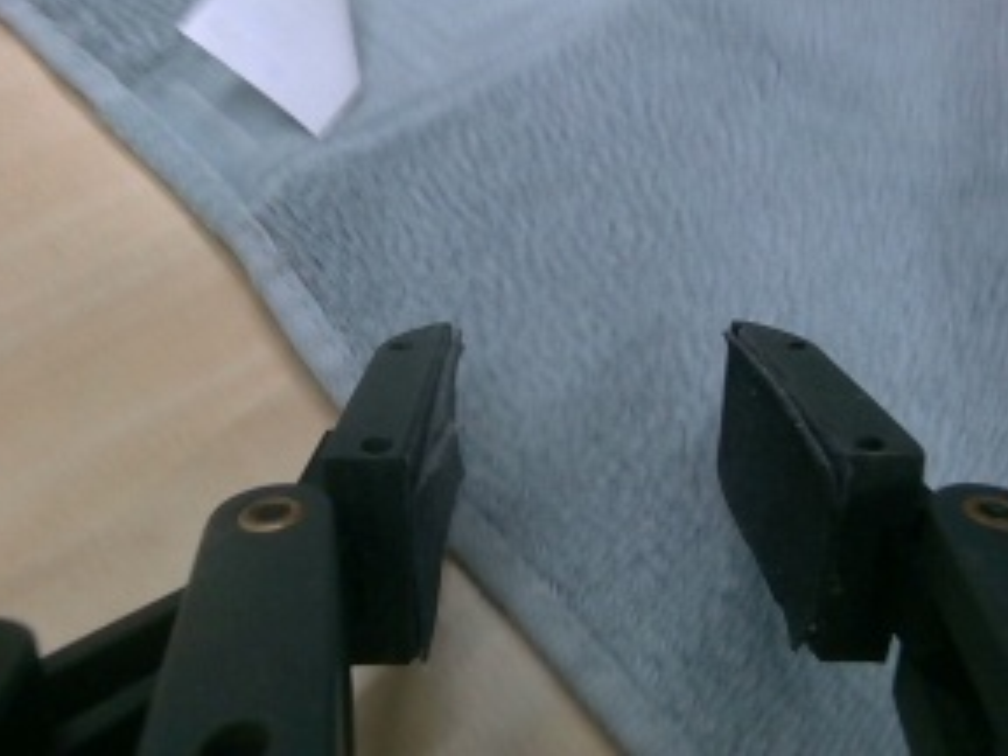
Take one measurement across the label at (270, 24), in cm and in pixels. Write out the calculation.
Physical size ~ 3.5 cm
Opposite edges: (184, 35), (348, 15)
Size in the image = sqrt((348 - 184)**2 + (35 - 15)**2) = 165 px
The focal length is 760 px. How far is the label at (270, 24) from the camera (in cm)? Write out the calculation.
Distance from the camera = focal length * physical size / size in the image = 760 * 3.5 / 165 = 16.1 cm
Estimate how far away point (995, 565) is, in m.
0.062
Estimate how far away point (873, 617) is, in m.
0.077
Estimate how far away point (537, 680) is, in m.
0.109
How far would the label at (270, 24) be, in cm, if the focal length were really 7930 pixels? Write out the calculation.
Distance from the camera = focal length * physical size / size in the image = 7930 * 3.5 / 165 = 168.2 cm
